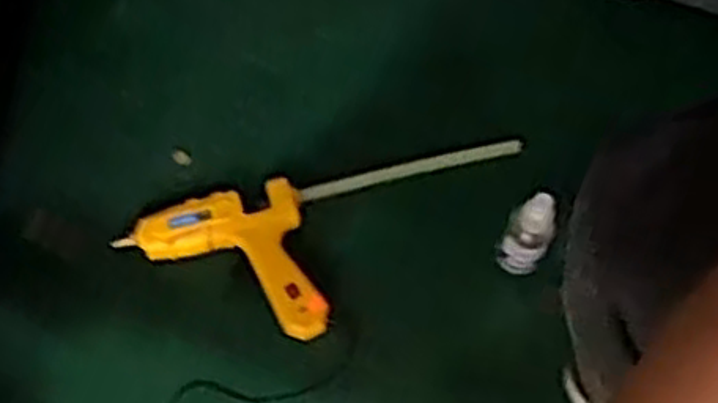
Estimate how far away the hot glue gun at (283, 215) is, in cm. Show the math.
Opposite edges: (145, 215), (520, 151)
True span: about 36.6 cm
Span in the image = sqrt((520 - 145)^2 + (215 - 151)^2) = 380 px
Focal length: about 990 px
Depth = focal length * true span / span in the image = 990 * 36.6 / 380 = 95.4 cm
